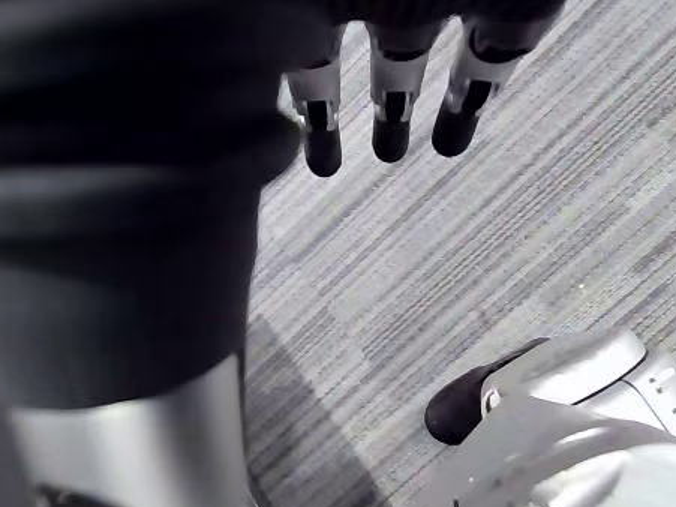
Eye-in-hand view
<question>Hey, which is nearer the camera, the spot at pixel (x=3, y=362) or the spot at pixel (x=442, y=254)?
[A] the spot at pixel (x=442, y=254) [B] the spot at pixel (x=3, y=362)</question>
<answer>B</answer>
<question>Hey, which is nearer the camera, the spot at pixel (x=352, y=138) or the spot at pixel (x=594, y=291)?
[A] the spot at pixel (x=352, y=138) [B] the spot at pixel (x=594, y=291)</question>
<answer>B</answer>
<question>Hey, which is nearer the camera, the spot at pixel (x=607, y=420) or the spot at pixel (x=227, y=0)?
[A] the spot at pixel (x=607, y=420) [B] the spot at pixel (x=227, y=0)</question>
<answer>B</answer>
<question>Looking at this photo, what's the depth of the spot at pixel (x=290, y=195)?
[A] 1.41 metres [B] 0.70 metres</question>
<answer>B</answer>
